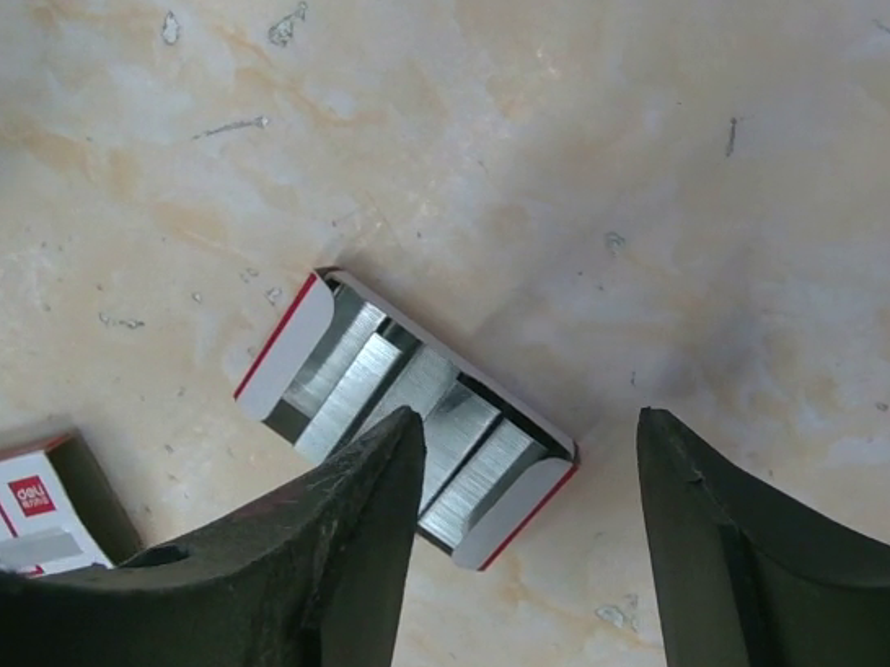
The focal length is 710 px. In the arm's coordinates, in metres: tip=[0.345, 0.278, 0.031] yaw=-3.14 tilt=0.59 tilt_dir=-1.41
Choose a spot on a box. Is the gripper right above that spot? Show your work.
Box: pixel (15, 507)
Where the gripper would land: (536, 409)
Error right in the image: about -0.132 m
Error up in the image: about -0.033 m
Image right, in the arm's axes = (cos(yaw), sin(yaw)) = (cos(-3.14), sin(-3.14)) = (-1.000, -0.002)
Image up, in the arm's axes = (-sin(yaw), cos(yaw)) = (0.002, -1.000)
Move = error right * image right + error up * image up = -0.132 * (-1.000, -0.002) + (-0.033) * (0.002, -1.000) = (0.132, 0.033) m
New position = tip + move = (0.345, 0.278) + (0.132, 0.033) = (0.477, 0.311) m
Distance to move = sqrt(0.132^2 + 0.033^2) = 0.136 m
Lined up (within 0.02 m)? 0.136 >= 0.02, so no
